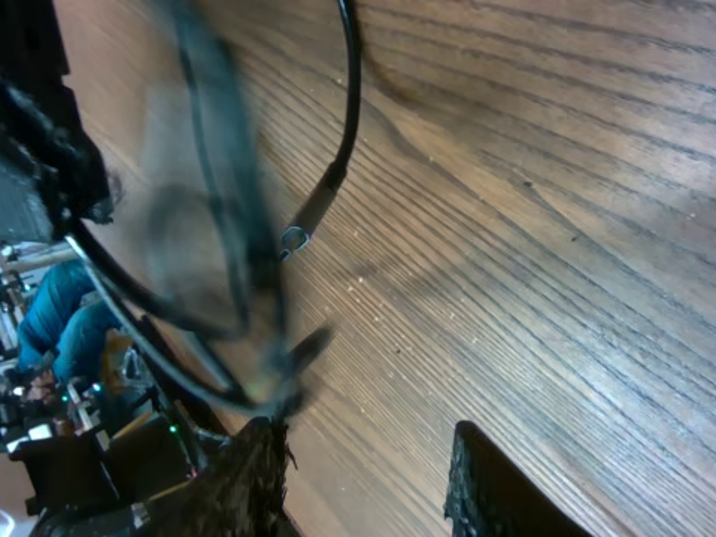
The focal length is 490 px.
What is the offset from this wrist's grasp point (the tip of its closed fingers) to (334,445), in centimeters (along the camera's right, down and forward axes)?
(-1.7, 7.6, 20.7)

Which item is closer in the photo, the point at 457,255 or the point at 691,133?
the point at 691,133

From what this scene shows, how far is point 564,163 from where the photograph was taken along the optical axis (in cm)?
13.6

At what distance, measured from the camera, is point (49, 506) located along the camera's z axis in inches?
14.55

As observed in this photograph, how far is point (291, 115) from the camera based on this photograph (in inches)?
9.00

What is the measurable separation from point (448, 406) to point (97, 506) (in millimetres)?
341

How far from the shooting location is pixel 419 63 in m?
0.163

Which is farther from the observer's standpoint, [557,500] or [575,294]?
[557,500]

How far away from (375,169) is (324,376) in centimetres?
13.8

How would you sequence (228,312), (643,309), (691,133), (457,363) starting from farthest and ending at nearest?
1. (228,312)
2. (457,363)
3. (643,309)
4. (691,133)

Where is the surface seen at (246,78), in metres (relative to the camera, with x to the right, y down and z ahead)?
(-0.057, -0.097, 0.248)

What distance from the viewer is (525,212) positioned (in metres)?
0.150

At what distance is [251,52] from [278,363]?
190 mm

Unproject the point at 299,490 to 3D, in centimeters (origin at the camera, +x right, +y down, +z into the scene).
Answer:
(-4.5, 17.0, 37.1)

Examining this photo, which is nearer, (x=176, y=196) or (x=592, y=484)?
(x=592, y=484)

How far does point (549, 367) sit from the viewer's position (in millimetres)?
162

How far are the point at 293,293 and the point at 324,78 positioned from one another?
125 mm

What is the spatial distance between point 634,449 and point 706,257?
0.067 meters

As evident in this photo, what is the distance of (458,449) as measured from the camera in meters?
0.085

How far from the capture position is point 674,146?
0.114 metres

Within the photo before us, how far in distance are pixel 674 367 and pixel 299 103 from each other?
7.02 inches

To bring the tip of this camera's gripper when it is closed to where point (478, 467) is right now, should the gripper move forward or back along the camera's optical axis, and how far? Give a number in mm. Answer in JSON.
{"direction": "back", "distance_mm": 22}

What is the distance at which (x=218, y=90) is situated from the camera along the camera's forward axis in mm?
273

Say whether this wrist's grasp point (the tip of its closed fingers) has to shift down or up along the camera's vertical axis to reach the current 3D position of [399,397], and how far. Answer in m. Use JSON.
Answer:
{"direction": "down", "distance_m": 0.028}

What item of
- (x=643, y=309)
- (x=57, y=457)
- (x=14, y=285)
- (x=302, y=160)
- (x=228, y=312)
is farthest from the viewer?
(x=14, y=285)

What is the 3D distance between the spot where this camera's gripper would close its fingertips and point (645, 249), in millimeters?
90

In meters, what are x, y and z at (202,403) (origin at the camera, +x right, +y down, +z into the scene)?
(-0.151, 0.131, 0.474)
